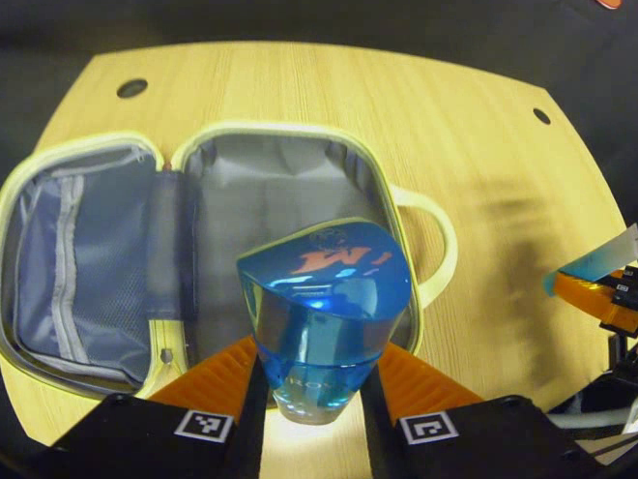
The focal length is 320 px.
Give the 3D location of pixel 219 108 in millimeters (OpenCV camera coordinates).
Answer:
(-148, -216, 403)

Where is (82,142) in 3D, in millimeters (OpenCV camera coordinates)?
(-273, -115, 262)

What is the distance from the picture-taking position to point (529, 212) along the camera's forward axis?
1.411 feet

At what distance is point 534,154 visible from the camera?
19.61 inches

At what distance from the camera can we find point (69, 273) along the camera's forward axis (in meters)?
0.228

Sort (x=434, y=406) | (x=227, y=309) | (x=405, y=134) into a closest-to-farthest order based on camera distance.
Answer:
1. (x=434, y=406)
2. (x=227, y=309)
3. (x=405, y=134)

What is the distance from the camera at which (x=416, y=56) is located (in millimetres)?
548

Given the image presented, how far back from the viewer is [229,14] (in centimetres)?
38.9

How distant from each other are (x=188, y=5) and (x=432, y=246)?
1.911 feet

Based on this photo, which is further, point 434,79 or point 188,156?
point 434,79

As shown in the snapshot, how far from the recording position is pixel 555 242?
41.6cm

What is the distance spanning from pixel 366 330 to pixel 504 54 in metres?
0.792

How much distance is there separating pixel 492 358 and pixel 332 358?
0.338 meters

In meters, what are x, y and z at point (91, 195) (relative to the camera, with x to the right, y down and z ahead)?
(-0.241, -0.044, 0.260)

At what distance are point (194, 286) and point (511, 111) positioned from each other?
2.359 ft

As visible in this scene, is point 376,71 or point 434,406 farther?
point 376,71

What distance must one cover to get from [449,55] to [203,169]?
602 millimetres

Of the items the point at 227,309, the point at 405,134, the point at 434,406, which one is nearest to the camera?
the point at 434,406

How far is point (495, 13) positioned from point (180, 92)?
63.7 cm

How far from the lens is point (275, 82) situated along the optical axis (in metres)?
0.447

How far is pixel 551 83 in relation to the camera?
0.600 m

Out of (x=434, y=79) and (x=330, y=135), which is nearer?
(x=330, y=135)

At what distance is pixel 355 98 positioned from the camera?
46.2 cm
